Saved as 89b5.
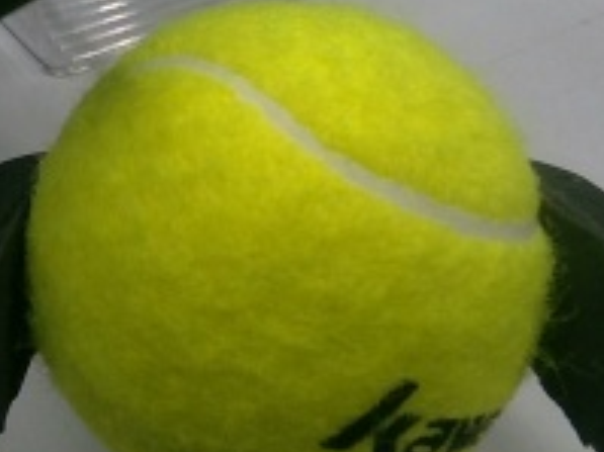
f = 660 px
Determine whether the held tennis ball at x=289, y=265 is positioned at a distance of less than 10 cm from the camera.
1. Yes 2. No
1

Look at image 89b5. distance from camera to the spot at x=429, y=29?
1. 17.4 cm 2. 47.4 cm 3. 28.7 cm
3

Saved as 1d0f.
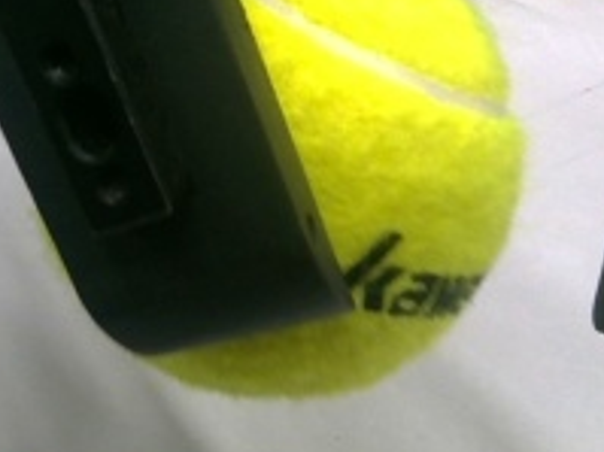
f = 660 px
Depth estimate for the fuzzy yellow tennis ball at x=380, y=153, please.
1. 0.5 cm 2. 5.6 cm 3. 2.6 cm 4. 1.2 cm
2

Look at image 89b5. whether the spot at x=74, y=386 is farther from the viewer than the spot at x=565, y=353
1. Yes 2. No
2

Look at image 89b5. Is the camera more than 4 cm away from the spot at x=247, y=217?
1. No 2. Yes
2

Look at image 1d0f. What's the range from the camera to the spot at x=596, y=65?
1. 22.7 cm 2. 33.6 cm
2

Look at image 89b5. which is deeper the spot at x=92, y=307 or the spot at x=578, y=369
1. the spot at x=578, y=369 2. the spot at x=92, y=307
1

